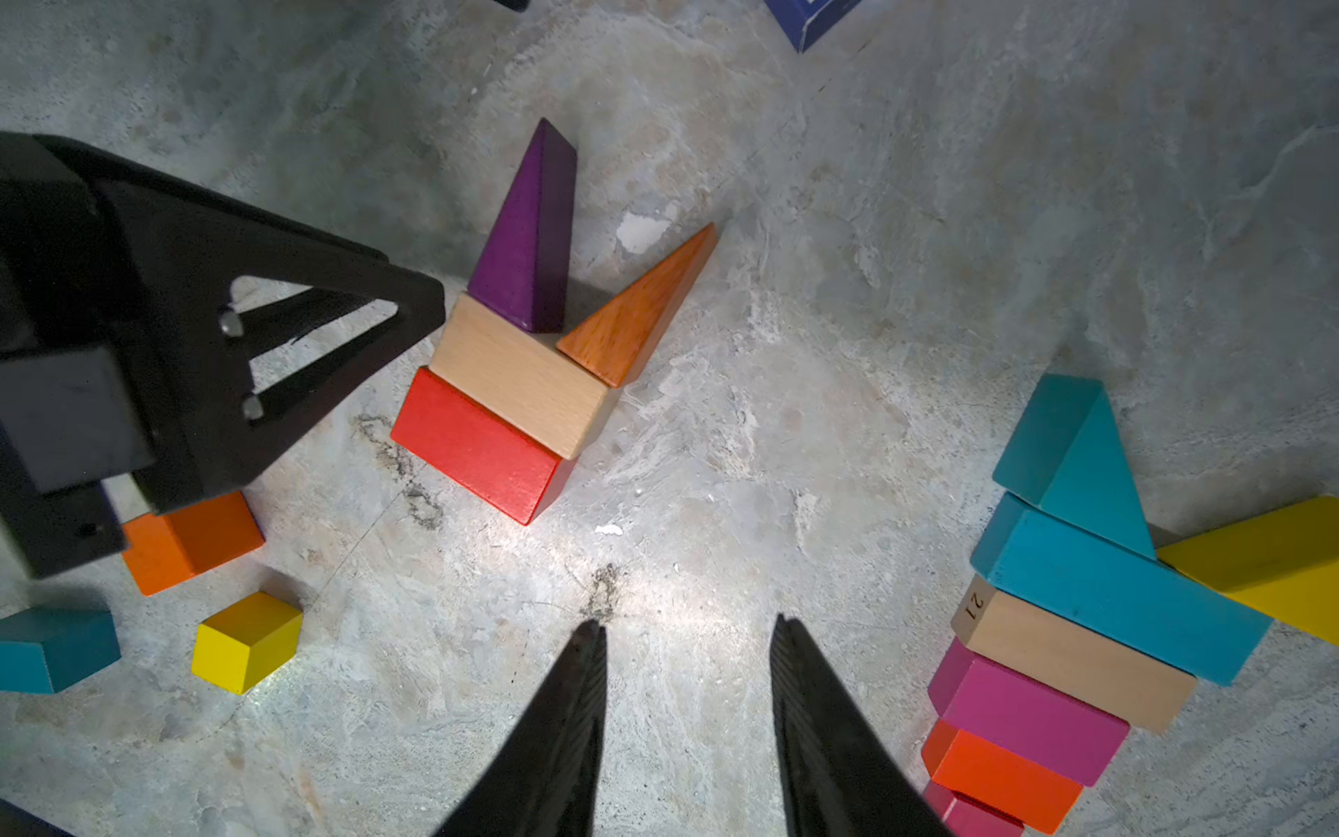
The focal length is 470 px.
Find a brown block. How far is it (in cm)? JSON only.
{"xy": [1006, 629], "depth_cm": 16.9}
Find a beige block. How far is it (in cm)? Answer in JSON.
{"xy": [495, 361], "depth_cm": 16.0}
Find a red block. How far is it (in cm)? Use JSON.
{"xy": [448, 431], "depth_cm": 16.5}
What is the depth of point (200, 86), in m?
0.189
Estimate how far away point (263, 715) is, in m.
0.222
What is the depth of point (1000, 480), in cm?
17.4
